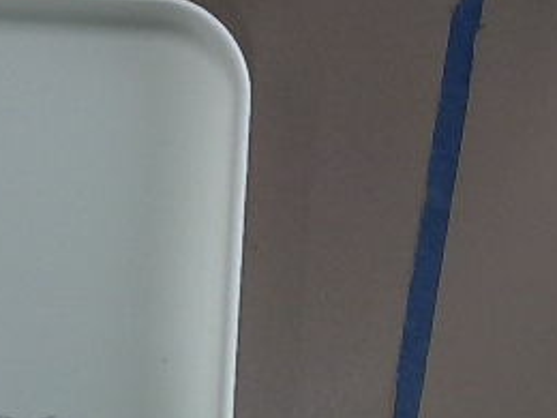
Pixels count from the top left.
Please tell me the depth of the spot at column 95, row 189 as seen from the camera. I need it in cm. 34.8cm
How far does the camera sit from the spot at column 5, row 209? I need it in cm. 34.9cm
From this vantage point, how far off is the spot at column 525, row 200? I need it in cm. 34.8cm
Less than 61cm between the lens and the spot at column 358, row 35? yes
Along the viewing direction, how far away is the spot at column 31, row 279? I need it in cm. 35.2cm
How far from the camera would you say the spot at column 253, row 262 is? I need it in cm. 35.1cm
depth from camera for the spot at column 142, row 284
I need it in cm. 35.1cm
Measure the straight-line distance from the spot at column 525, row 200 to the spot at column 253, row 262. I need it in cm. 9.9cm
